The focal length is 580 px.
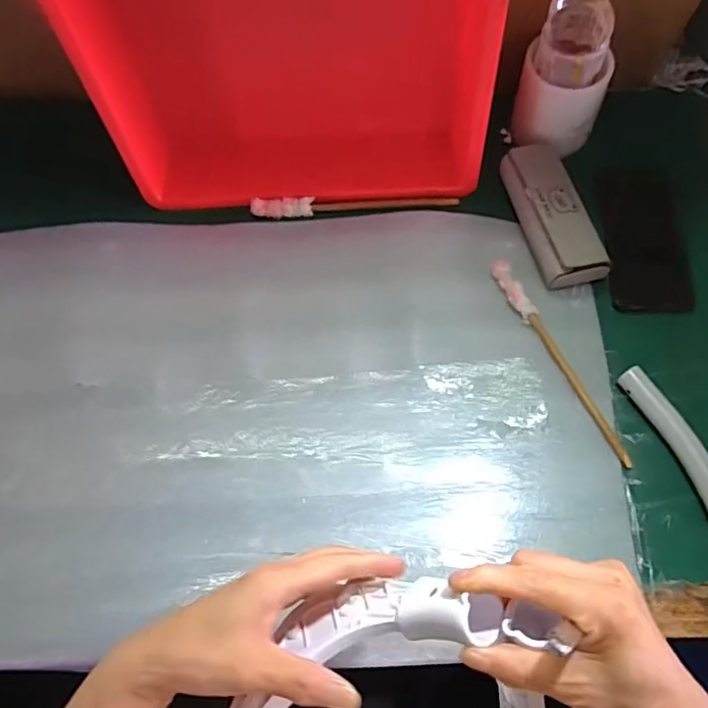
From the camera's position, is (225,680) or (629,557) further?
(629,557)

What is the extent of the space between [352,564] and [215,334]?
304 mm

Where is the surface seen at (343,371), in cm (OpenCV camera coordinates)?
(-0.8, 1.9, 54.7)

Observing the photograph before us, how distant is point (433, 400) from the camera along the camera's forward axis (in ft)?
1.738

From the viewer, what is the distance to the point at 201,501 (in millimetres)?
500

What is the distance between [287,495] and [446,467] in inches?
5.55

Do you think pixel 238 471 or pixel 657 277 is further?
pixel 657 277

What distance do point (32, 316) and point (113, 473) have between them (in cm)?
18.2

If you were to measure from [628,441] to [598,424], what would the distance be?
0.100 ft

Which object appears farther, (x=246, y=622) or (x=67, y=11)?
(x=67, y=11)

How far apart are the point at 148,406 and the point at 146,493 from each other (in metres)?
0.080

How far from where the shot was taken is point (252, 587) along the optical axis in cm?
30.5

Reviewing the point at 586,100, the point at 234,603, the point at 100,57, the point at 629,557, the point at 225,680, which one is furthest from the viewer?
the point at 586,100

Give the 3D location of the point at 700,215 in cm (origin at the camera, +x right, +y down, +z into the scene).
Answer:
(34.9, -13.7, 58.0)

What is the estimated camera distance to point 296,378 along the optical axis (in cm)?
54.8

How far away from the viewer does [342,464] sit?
507 millimetres

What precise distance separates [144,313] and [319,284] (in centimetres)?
16.9

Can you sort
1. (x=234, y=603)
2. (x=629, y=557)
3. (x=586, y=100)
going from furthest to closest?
(x=586, y=100), (x=629, y=557), (x=234, y=603)

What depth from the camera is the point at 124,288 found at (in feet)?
1.943

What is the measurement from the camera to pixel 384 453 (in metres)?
0.510

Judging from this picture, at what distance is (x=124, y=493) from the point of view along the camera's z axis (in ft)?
1.664

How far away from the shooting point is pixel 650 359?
1.746 feet

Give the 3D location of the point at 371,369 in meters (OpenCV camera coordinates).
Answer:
(0.018, 0.017, 0.546)
